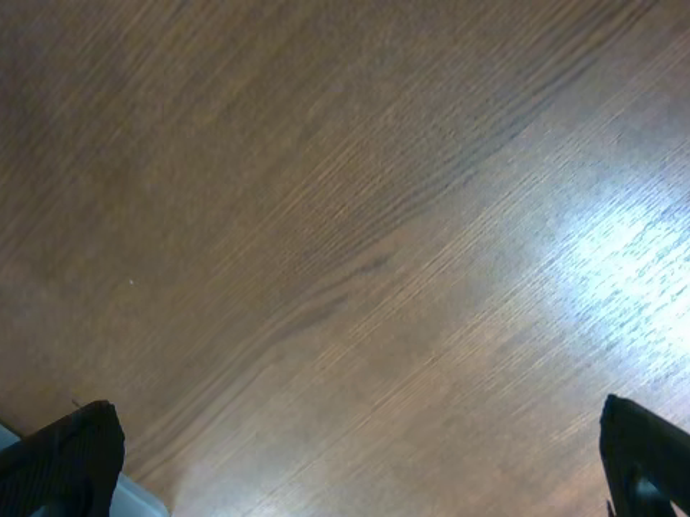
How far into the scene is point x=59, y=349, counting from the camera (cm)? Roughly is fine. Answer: 31 cm.
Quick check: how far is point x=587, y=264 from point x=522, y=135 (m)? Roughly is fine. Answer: 0.09 m.
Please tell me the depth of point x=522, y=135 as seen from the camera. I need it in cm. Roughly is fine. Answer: 28 cm.
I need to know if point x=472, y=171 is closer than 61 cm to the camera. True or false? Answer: True.
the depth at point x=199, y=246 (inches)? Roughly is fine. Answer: 12 in.
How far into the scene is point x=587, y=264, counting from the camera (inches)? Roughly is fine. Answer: 12 in.
